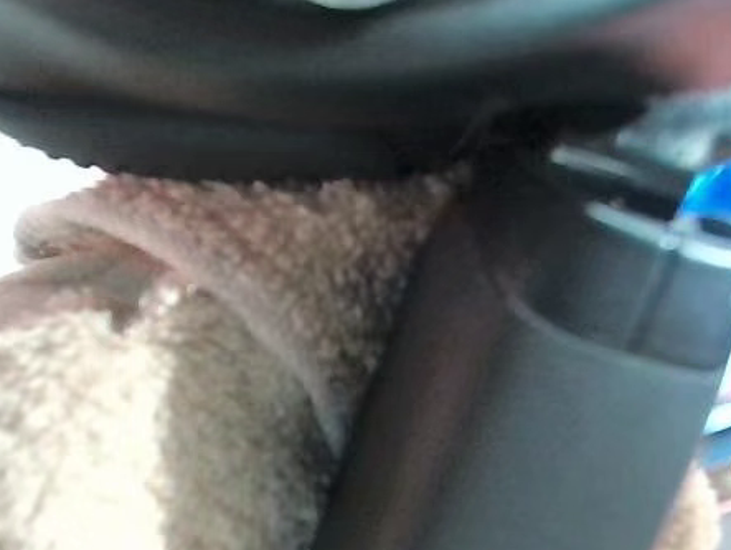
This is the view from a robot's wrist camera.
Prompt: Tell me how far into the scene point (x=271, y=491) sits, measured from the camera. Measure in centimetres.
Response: 6.3

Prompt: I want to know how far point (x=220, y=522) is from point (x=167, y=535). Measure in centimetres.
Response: 0.7

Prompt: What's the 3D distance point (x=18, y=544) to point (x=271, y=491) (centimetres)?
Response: 3.1

